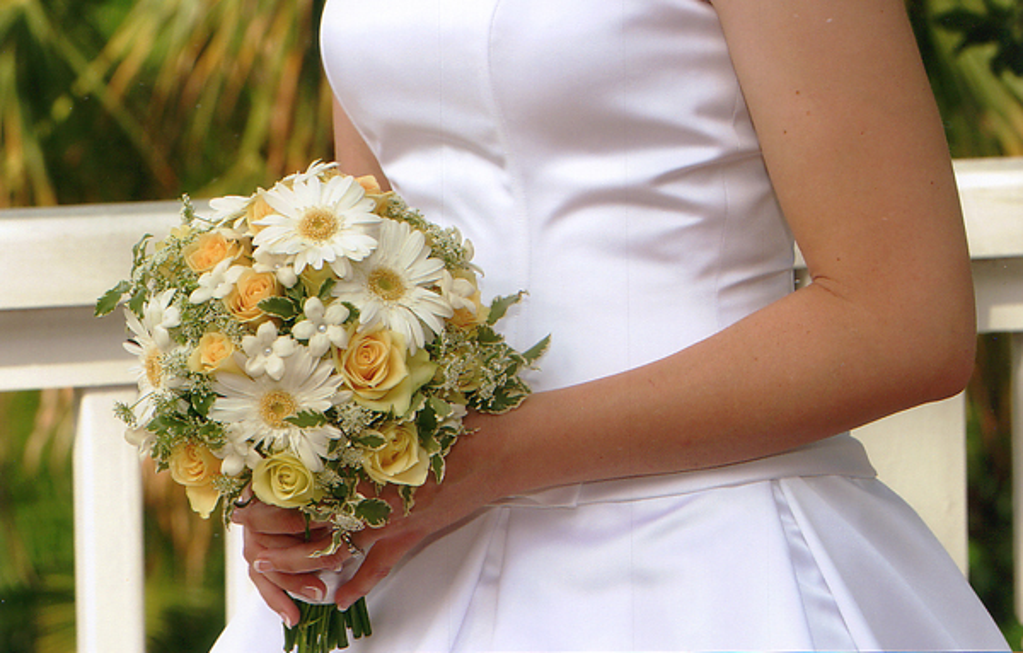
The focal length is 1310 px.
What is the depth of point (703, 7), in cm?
73.3
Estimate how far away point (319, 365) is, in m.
0.681
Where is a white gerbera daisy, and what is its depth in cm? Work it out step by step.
Pixel: (278, 406)
Edge pixels: (213, 406), (333, 404)
Apparent size = √((333 - 213)² + (406 - 404)²) = 120 px
Physical size ≈ 6.2 cm
Depth = focal length × physical size / apparent size = 1310 × 6.2 / 120 = 67.7 cm
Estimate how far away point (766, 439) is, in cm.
72.4
